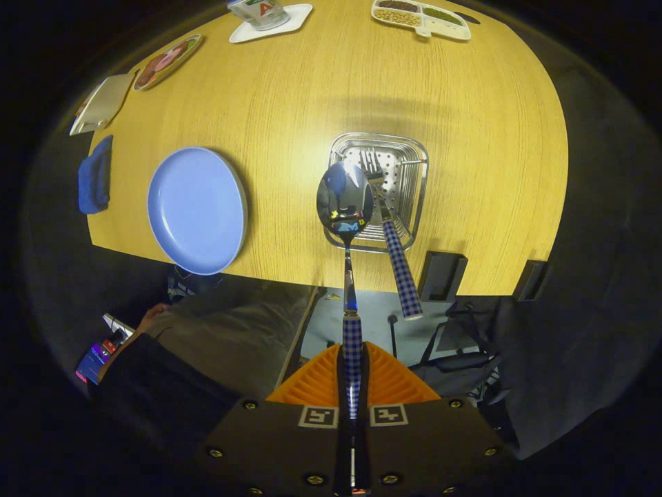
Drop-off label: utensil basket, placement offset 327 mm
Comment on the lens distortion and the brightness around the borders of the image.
The view is strongly curved like a fisheye shot, and its corners fade to black.
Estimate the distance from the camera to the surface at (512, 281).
~26.6 centimeters
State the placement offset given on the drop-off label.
327 mm
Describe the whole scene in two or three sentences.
A fisheye view looks down at a light wood-look table holding a blue plate, a metal basket with a fork in it, a blue cloth and some food containers near the far edge. A gripper with orange fingers holds a spoon in front of the basket. Someone holding a phone is partly visible at the lower left.
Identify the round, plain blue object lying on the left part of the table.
It is a blue plate.
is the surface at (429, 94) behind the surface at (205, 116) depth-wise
no
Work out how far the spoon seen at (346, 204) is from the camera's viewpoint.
~15.6 centimeters
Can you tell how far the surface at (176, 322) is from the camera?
~32.7 centimeters
